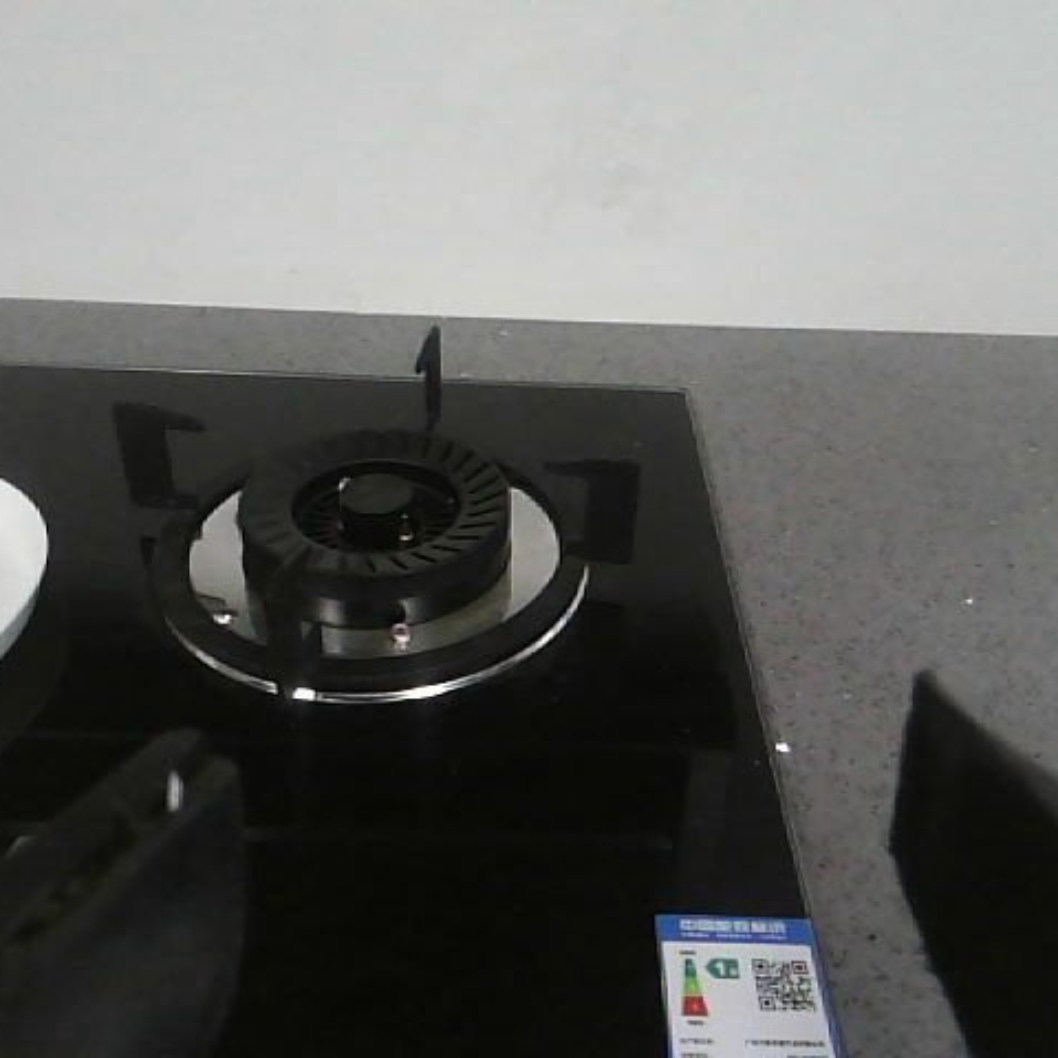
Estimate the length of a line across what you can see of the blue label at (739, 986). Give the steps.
Real span ~ 4.5 cm
Opposite edges: (662, 986), (825, 986)
Span in the image = 825 - 662 = 163 px
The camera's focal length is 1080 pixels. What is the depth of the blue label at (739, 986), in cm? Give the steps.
Depth = focal length * real span / span in the image = 1080 * 4.5 / 163 = 29.8 cm
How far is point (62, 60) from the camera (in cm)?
60.9
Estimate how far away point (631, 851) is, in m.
0.340
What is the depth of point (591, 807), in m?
0.353
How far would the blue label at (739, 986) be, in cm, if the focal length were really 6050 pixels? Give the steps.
Depth = focal length * real span / span in the image = 6050 * 4.5 / 163 = 167.0 cm
